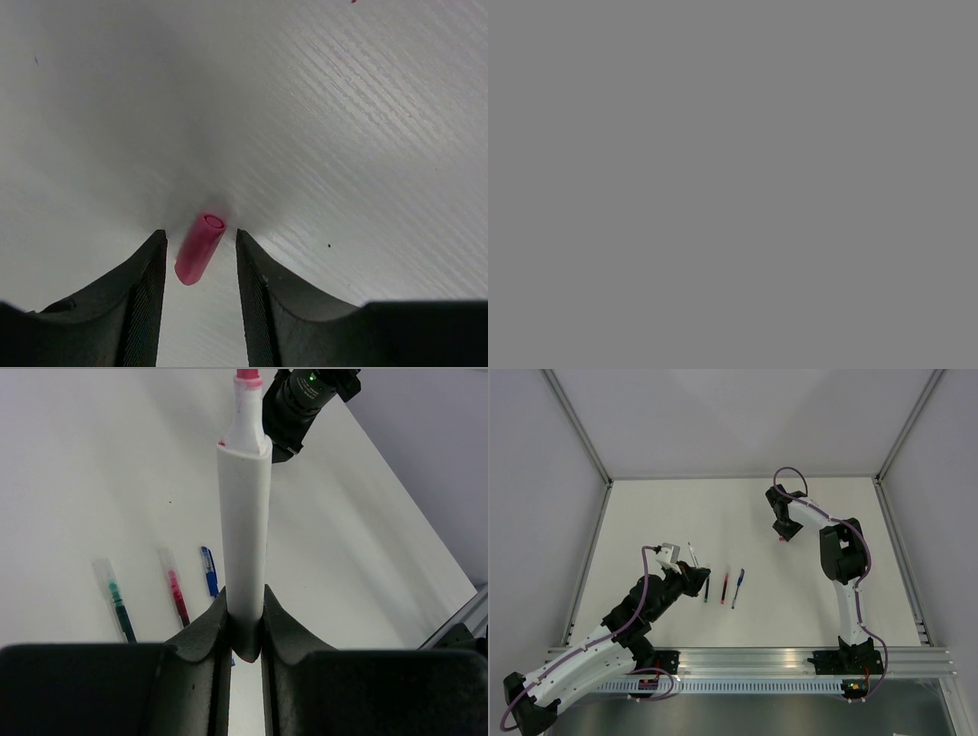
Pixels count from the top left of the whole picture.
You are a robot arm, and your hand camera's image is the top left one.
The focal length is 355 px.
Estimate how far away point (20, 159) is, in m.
0.145
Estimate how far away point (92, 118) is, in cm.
13.6
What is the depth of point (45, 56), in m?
0.127
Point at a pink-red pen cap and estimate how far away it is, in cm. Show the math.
Pixel: (200, 246)
Opposite edges: (184, 241), (211, 255)
Apparent size = sqrt((211 - 184)^2 + (255 - 241)^2) = 30 px
Real size: about 1.3 cm
Distance = focal length * real size / apparent size = 355 * 1.3 / 30 = 15.4 cm
